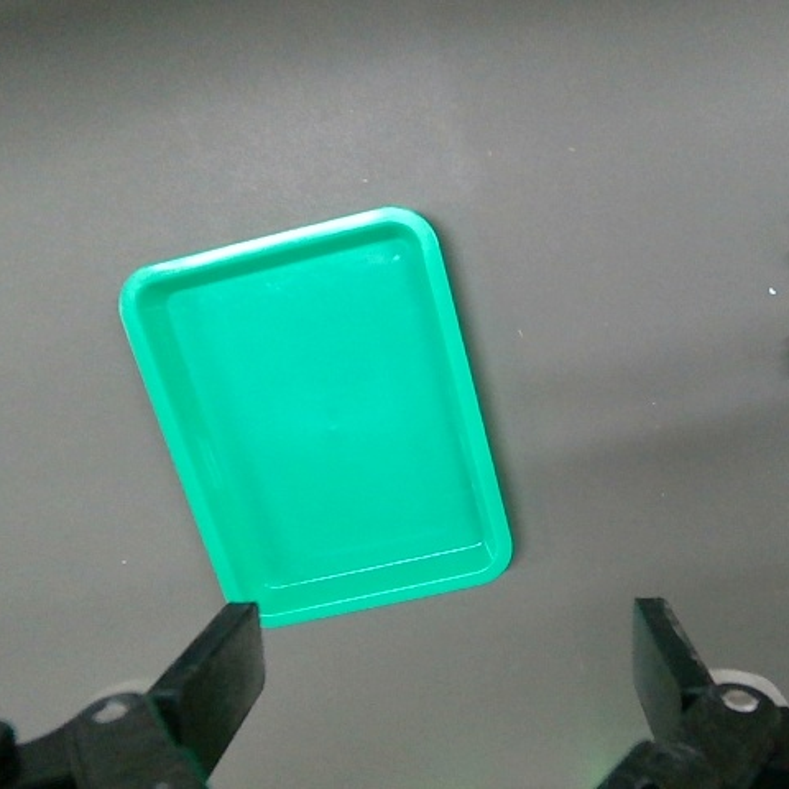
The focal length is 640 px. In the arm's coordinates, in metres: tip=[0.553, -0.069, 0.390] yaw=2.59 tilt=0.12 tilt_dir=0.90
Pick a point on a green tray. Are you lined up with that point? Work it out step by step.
Green tray: at (299, 354)
Where the gripper would land: (484, 379)
Error right in the picture ≈ -0.158 m
Error up in the picture ≈ 0.025 m
Picture right, in the arm's axes = (cos(yaw), sin(yaw)) = (cos(2.59), sin(2.59)) = (-0.852, 0.524)
Picture up, in the arm's axes = (-sin(yaw), cos(yaw)) = (-0.524, -0.852)
Move = error right × picture right + error up × picture up = -0.158 × (-0.852, 0.524) + 0.025 × (-0.524, -0.852) = (0.122, -0.104) m
New position = tip + move = (0.553, -0.069) + (0.122, -0.104) = (0.675, -0.173) m
Distance to move = √(0.122² + (-0.104)²) = 0.160 m
Lined up (within 0.02 m)? 0.160 ≥ 0.02, so no
